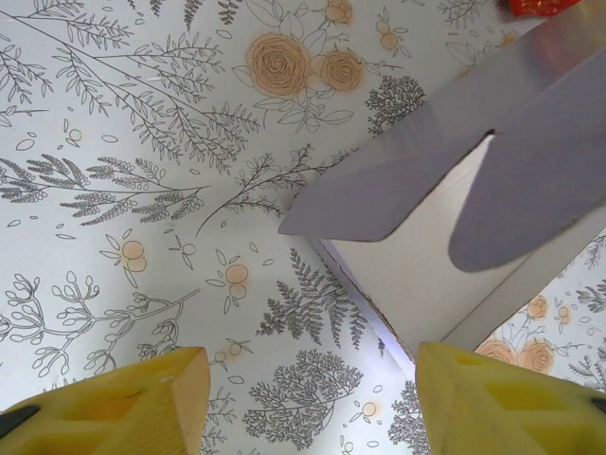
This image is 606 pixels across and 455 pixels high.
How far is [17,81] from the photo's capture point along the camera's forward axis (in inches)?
7.40

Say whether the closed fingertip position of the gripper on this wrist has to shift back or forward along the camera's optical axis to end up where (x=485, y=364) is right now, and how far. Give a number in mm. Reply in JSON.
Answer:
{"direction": "back", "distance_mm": 17}

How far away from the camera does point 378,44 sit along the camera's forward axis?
0.246 metres

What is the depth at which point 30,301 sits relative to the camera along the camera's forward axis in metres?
0.186

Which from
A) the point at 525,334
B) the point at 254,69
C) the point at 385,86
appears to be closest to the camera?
the point at 254,69

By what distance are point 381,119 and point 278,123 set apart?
0.228 feet

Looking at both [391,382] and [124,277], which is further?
[391,382]

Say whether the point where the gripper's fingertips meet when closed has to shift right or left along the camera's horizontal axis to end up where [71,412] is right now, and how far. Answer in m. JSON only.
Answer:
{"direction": "left", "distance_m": 0.043}

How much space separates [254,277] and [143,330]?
0.066 meters

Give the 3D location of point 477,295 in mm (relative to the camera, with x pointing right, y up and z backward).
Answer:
(122, -48, -261)

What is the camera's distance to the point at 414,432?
0.243 m

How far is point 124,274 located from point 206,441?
0.344 ft

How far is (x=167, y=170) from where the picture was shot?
0.677 feet

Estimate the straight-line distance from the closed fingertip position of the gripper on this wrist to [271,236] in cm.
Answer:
13.3

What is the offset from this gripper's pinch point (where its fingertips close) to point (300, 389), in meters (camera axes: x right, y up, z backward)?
(-0.005, -0.063, -0.129)

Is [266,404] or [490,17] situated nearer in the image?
[266,404]

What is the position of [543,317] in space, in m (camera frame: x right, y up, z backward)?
(0.180, -0.067, -0.276)

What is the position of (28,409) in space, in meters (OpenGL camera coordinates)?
(-0.049, -0.032, -0.064)

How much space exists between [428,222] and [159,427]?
219mm

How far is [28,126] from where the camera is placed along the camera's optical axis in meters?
0.189

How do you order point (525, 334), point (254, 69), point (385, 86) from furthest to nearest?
point (525, 334) > point (385, 86) > point (254, 69)

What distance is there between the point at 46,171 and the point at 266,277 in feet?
0.425

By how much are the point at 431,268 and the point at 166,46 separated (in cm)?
21.4

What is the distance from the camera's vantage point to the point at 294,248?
0.225 metres

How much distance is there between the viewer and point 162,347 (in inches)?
7.97

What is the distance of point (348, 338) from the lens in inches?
9.16

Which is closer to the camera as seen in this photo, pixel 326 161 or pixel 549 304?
pixel 326 161
